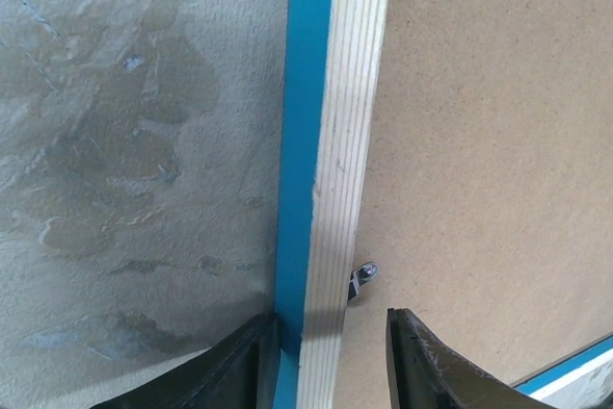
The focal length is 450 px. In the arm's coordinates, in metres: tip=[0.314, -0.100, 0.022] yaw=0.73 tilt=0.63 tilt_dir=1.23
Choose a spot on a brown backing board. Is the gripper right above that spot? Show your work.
Brown backing board: at (572, 101)
Spot straight below the gripper: (334, 319)
Gap right in the image ≈ 0.112 m
Gap up in the image ≈ 0.057 m
Image right, in the arm's axes = (cos(yaw), sin(yaw)) = (cos(0.73), sin(0.73)) = (0.745, 0.667)
Image up, in the arm's axes = (-sin(yaw), cos(yaw)) = (-0.667, 0.745)
Move = gap right * image right + gap up * image up = 0.112 * (0.745, 0.667) + 0.057 * (-0.667, 0.745) = (0.045, 0.117) m
Goal = tip + move = (0.314, -0.100) + (0.045, 0.117) = (0.359, 0.017) m
Distance to move = sqrt(0.045^2 + 0.117^2) = 0.125 m
Lined up (within 0.02 m)? 0.125 >= 0.02, so no
